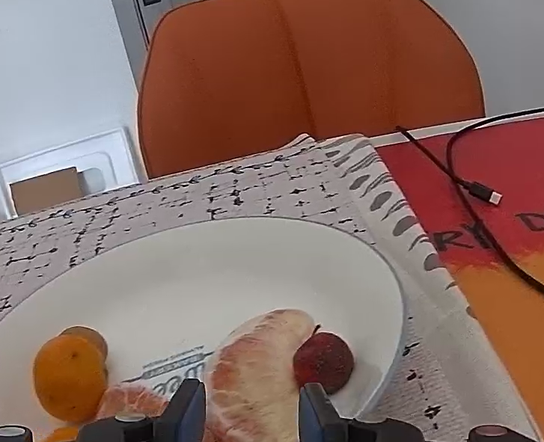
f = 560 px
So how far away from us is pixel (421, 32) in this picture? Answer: ~74.2 centimeters.
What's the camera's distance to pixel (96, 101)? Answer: ~167.0 centimeters.
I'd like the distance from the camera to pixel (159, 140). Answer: ~70.0 centimeters.
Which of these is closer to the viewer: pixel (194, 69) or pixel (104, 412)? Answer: Pixel (104, 412).
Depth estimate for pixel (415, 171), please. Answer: ~43.6 centimeters.
